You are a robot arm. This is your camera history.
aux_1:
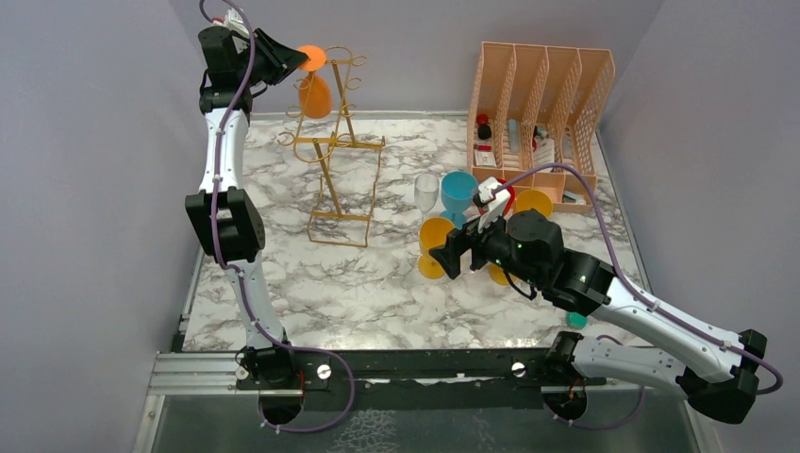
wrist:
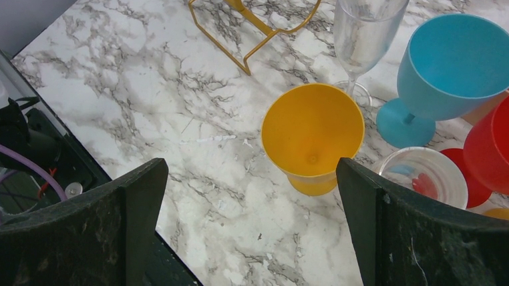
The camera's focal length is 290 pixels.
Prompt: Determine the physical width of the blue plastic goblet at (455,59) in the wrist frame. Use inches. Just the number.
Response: 3.2

